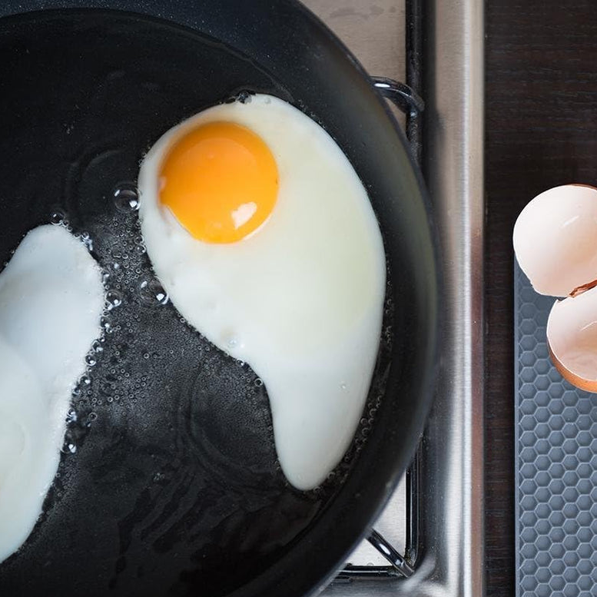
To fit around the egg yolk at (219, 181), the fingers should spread 0.042 meters.
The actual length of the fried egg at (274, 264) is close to 0.130 meters.
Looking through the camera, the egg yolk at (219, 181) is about 0.404 meters away.
